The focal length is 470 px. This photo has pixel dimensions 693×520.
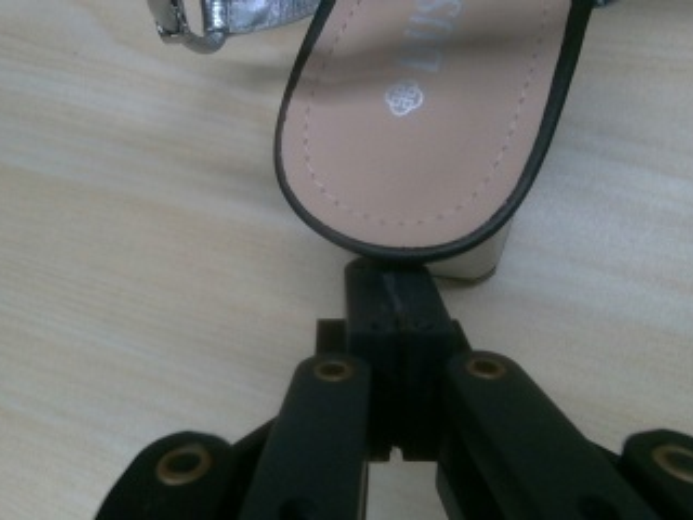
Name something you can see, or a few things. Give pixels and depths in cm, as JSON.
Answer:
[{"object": "sandal", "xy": [429, 120], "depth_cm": 9.0}]

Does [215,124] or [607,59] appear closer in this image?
[607,59]

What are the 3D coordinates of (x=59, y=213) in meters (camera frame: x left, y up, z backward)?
(0.105, 0.017, -0.170)

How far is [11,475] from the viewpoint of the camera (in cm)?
16.2

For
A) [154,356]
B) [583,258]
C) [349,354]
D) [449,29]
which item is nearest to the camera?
[349,354]

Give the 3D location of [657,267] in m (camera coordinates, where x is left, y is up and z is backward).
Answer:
(-0.086, -0.002, -0.131)

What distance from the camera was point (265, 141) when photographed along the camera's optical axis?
15.7cm

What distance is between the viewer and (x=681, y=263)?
5.13 inches

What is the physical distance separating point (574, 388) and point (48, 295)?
6.94 inches

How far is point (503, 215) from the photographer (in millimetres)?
89

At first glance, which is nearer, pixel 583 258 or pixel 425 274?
pixel 425 274

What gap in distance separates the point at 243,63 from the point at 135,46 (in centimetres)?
4.4

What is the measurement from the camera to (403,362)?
78 mm

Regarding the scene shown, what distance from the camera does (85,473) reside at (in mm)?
157

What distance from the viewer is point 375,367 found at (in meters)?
0.079

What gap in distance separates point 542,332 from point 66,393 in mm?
158

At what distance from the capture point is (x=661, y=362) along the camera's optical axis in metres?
0.129

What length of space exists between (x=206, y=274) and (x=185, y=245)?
0.013 meters
